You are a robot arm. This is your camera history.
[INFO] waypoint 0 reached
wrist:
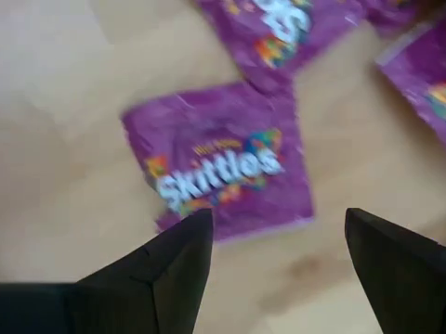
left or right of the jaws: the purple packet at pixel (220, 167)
I'd say left.
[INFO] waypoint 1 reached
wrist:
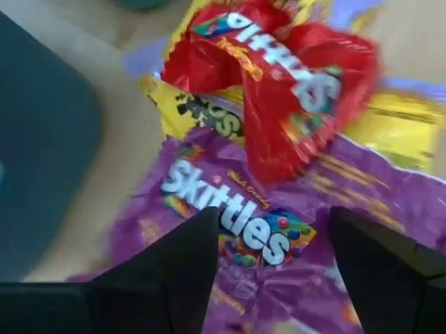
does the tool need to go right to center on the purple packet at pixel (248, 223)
nope
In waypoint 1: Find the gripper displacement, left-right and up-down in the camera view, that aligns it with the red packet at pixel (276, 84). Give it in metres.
0.002 metres to the left and 0.048 metres up.
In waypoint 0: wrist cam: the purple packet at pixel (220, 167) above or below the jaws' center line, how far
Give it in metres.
Target offset 0.010 metres up.
